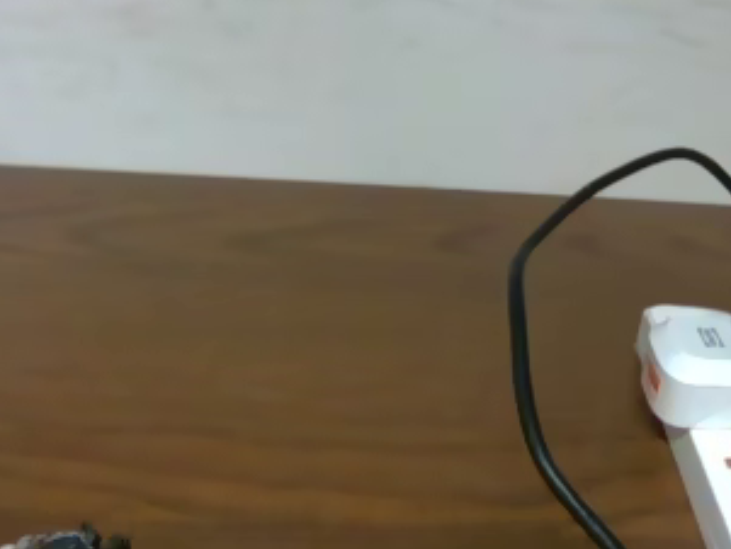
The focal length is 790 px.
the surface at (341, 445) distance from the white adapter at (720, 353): 6.8 inches
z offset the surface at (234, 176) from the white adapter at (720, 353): 12.5 inches
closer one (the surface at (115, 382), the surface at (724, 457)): The surface at (724, 457)
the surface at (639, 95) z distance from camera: 22.6 inches
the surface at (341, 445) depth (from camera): 14.2 inches
